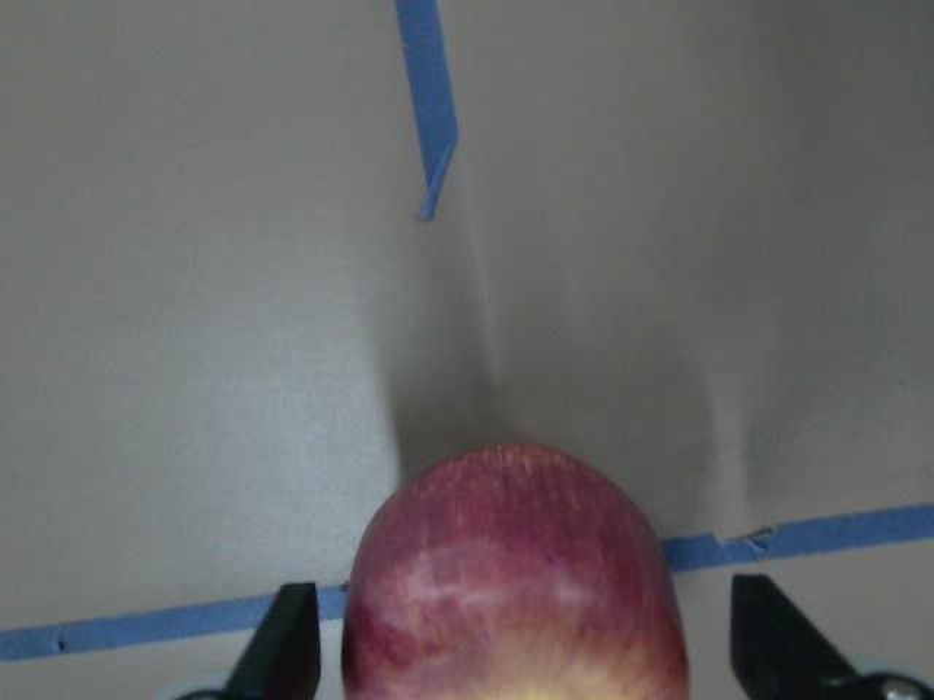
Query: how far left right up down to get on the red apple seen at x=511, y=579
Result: 0 cm to the left, then 2 cm up
